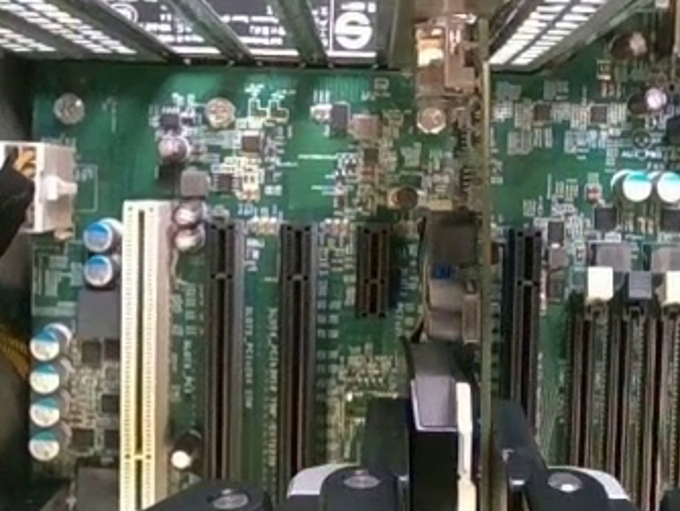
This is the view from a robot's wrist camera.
| the motherboard near column 281, row 145 to the gpu near column 442, row 310 straight line | 82 mm |
| distance camera to the gpu near column 442, row 310 | 163 mm |
| measured distance the surface at column 503, row 398 to the surface at column 90, row 483 | 116 mm |
| measured depth of the motherboard near column 281, row 145 | 223 mm |
| the surface at column 41, row 155 to the surface at column 192, row 220 dist | 41 mm |
| the surface at column 536, row 41–the surface at column 377, row 231 distance | 69 mm |
| distance from camera to the surface at column 503, row 398 | 222 mm |
| the surface at column 90, row 483 depth (from camera) | 226 mm |
